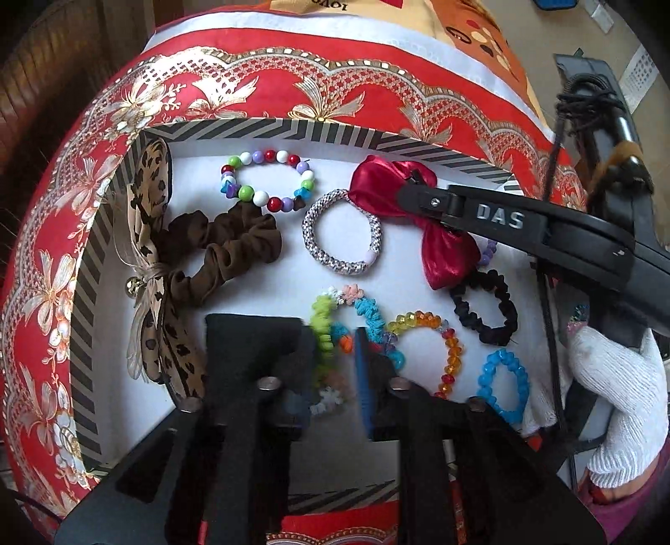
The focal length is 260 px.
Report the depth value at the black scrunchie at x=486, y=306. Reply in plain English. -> Depth: 17.5 cm.
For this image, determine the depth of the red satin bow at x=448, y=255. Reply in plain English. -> The camera is 14.8 cm from the red satin bow at x=448, y=255.
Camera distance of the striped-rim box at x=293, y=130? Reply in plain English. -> Roughly 16.1 cm.
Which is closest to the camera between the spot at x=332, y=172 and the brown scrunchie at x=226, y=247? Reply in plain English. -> It looks like the brown scrunchie at x=226, y=247 is nearer.
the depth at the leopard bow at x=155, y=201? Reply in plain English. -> It's about 10.9 cm away.
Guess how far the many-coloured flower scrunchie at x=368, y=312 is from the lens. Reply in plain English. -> It's 14.7 cm away.
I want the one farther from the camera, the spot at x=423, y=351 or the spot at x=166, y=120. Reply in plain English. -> The spot at x=166, y=120, it's more distant.
